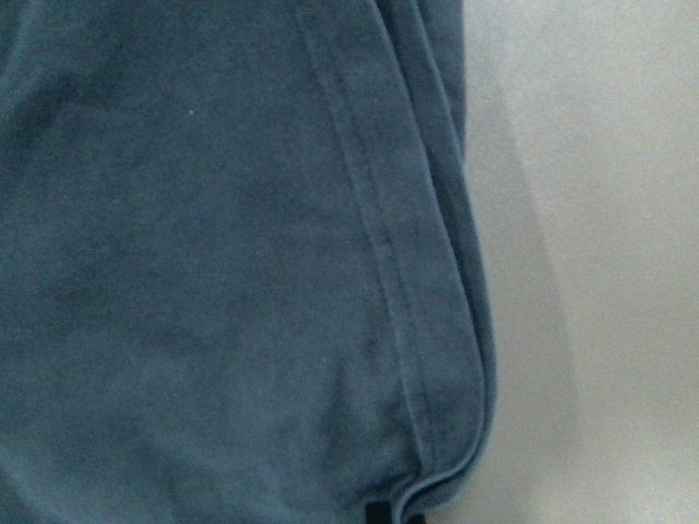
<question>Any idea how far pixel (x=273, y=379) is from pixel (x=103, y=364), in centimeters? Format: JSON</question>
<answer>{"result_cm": 5.4}</answer>
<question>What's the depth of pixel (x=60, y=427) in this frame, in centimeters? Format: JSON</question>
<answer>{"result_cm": 15.5}</answer>
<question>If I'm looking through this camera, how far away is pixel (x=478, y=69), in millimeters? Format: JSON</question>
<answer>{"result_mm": 136}</answer>
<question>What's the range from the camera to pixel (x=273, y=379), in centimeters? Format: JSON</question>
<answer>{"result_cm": 14.5}</answer>
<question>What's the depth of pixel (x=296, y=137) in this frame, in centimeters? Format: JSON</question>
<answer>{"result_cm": 13.9}</answer>
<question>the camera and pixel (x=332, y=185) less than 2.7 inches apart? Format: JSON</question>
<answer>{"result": false}</answer>
